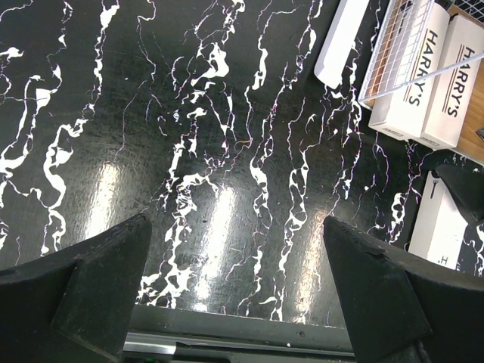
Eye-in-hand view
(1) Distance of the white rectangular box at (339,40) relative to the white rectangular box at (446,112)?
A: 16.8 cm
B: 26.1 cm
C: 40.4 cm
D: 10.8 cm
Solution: A: 16.8 cm
